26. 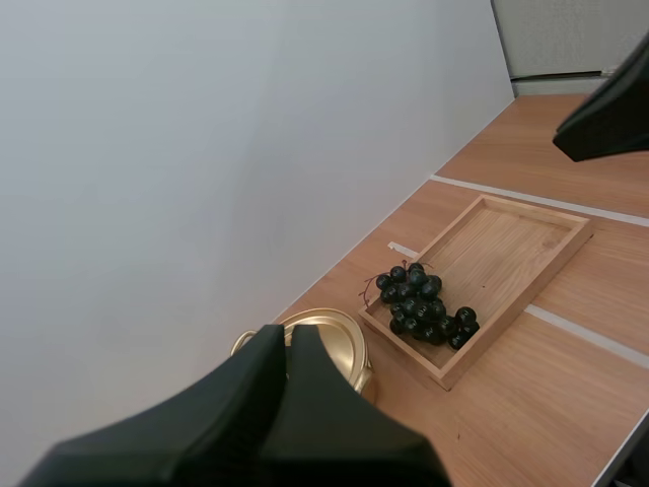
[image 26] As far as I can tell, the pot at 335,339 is 0.458 meters from the camera.
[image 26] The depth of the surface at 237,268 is 0.591 meters.
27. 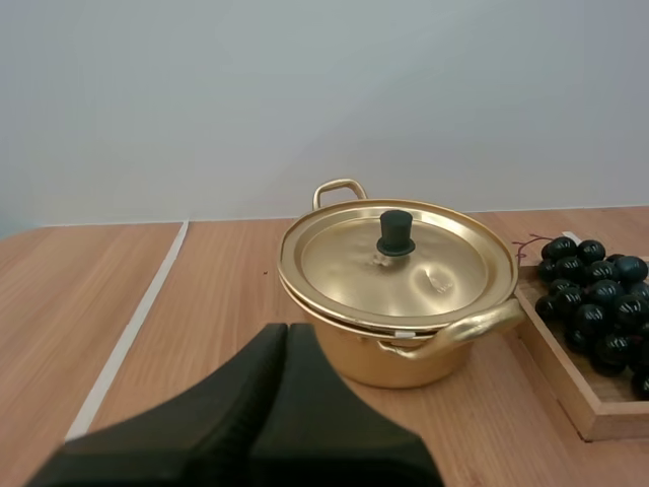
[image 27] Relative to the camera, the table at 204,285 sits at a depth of 0.378 meters.
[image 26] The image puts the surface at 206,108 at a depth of 0.505 meters.
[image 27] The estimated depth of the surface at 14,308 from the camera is 0.351 meters.
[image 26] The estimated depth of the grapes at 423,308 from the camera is 0.434 meters.
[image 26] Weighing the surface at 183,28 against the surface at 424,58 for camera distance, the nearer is the surface at 183,28.
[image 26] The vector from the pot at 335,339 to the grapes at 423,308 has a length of 0.107 meters.
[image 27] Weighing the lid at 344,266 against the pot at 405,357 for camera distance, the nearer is the pot.
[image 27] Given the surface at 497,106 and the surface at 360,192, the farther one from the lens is the surface at 497,106.
